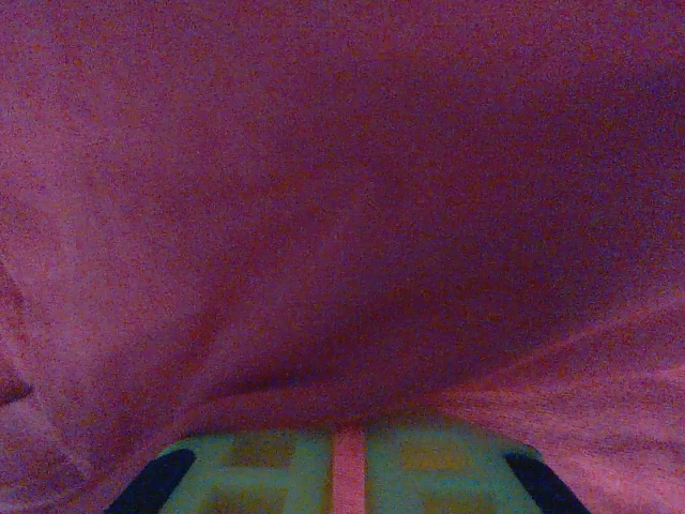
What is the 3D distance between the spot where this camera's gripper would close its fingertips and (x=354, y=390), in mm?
15

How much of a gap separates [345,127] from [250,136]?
0.063 feet

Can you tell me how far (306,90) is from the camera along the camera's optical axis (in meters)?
0.078

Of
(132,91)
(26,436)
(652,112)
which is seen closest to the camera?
(652,112)

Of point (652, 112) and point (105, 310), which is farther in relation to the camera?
point (105, 310)

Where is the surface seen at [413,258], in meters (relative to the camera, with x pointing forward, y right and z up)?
(0.075, 0.013, 0.000)

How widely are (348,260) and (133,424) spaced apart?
0.220ft

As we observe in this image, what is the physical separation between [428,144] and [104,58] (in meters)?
0.069

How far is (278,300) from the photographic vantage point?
0.270 ft

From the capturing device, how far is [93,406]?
0.323ft

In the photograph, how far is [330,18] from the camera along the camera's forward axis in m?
0.074

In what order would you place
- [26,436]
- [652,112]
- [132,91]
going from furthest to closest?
[26,436]
[132,91]
[652,112]

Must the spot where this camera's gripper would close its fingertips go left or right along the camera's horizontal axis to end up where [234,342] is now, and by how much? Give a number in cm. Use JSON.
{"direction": "left", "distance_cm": 2.4}

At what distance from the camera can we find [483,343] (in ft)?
0.249

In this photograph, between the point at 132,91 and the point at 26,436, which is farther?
the point at 26,436

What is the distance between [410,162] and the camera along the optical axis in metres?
0.072

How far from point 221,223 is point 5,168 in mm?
54

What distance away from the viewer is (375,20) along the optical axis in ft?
0.237

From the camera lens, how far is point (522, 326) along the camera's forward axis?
0.073 meters

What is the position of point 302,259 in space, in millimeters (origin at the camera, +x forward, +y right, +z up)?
(79, -8, -1)

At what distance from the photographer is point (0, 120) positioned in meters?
0.092

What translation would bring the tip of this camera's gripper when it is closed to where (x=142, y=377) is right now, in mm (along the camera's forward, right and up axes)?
(2, -47, 7)

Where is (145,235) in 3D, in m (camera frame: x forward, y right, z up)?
(0.087, -0.041, 0.004)

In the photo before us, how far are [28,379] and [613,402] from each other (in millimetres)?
126

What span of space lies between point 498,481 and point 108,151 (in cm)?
9.1

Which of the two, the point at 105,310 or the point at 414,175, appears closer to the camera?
the point at 414,175
